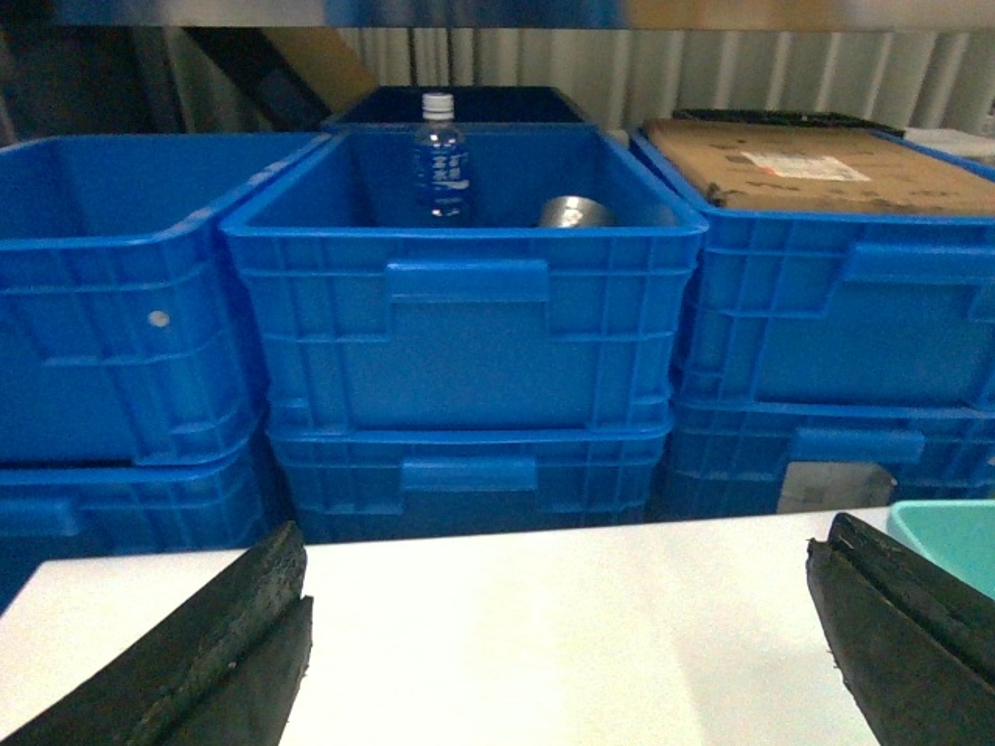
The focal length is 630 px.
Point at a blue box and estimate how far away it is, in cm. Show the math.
Pixel: (495, 325)
Endpoints: (245, 281), (690, 276)
Apparent size = √((690 − 245)² + (281 − 276)²) = 445 px
Actual size ≈ 29.4 cm
Distance = focal length × actual size / apparent size = 630 × 29.4 / 445 = 41.6 cm
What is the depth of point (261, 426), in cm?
48.3
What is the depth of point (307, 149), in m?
0.616
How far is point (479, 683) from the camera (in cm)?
35.7
